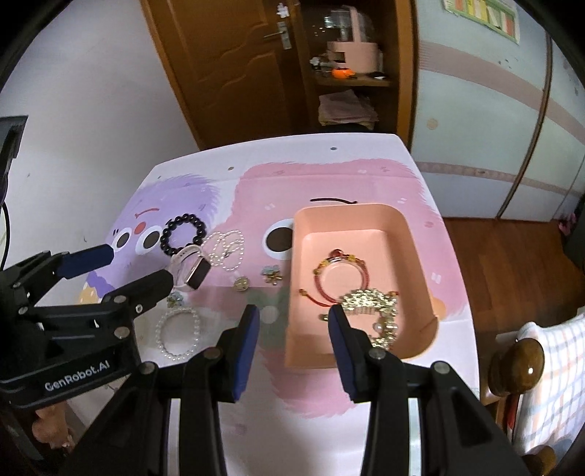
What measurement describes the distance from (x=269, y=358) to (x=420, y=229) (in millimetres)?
251

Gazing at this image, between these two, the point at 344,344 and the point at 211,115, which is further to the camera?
the point at 211,115

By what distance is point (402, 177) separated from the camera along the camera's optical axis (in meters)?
0.34

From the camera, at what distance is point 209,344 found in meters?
0.23

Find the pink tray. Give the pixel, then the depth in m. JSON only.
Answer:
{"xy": [390, 262], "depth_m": 0.248}

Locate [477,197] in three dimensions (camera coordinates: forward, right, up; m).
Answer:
(0.890, 1.011, 0.302)

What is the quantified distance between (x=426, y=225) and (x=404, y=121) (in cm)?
62.9

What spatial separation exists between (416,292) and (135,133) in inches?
54.00

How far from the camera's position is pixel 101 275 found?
0.33 meters

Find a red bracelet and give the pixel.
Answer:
(338,275)

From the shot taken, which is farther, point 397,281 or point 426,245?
point 426,245

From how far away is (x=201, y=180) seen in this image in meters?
0.43

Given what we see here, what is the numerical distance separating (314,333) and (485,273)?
115.4 cm

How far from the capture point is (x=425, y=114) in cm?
61.7

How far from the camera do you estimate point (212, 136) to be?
4.696 feet

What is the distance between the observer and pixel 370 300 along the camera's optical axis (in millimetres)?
216

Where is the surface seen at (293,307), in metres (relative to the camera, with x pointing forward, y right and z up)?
(0.212, 0.000, -0.054)

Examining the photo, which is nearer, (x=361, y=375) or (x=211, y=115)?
(x=361, y=375)

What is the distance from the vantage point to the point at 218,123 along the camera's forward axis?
1.34m
